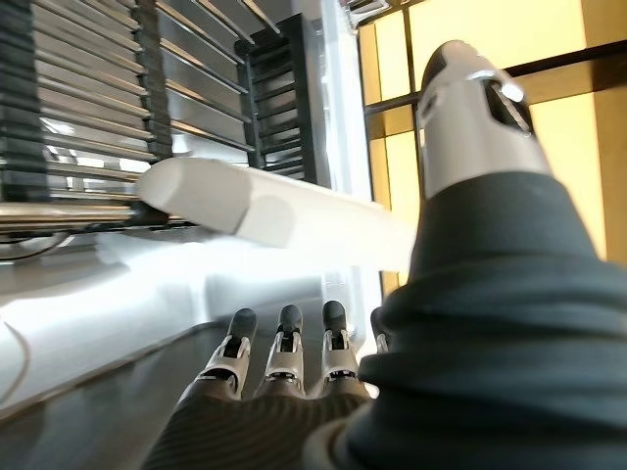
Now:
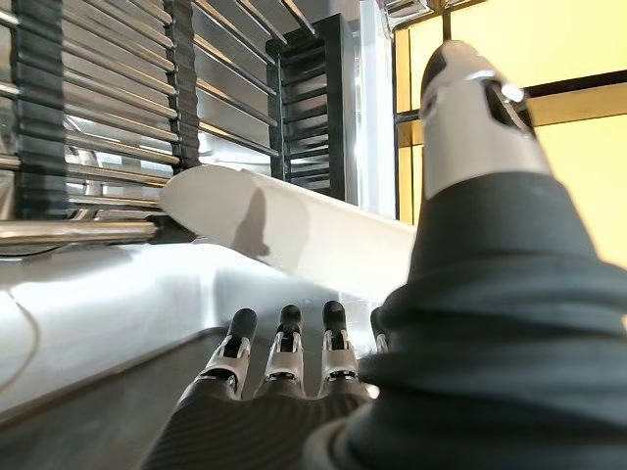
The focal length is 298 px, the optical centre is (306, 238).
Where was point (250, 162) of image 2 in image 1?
[227, 158]
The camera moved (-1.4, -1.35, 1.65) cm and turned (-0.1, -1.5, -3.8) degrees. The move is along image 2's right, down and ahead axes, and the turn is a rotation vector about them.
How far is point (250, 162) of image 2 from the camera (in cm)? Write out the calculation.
Match in image 1: (227, 158)
Lens distortion: small
With the camera's turn undone = (227, 158) rotated by (0.1, 1.5, 3.8) degrees = (241, 153)
Shift in x = 241 - 250 = -9 px, too small to triangulate
Estimated depth ≈ 31.7 cm
